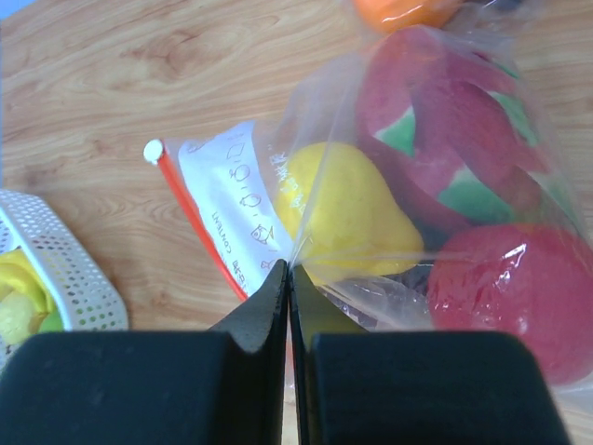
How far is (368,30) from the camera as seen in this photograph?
0.286 metres

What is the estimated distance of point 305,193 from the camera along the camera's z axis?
18.2 centimetres

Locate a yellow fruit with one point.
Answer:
(347, 218)

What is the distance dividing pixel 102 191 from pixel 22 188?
21.9 centimetres

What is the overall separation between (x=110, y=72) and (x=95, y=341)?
1.698 feet

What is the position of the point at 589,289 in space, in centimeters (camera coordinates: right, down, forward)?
(12.5, 2.9, 15.4)

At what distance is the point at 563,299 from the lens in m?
0.153

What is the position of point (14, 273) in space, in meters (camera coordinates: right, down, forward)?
(-0.357, 0.064, 0.446)

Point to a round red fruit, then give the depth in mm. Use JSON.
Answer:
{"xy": [510, 297], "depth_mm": 159}

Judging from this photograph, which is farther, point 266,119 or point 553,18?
point 266,119

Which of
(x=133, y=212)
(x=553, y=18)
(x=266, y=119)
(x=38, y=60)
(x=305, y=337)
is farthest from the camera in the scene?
(x=38, y=60)

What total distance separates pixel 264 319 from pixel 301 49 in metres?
0.291

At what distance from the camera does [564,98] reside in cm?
22.5

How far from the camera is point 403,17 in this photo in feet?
0.742

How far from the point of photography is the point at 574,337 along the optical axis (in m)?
0.152

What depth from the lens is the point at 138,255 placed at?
1.414ft

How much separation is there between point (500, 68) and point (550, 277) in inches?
5.15

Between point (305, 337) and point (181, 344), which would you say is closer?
point (181, 344)

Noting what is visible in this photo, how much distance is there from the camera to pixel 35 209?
1.583ft
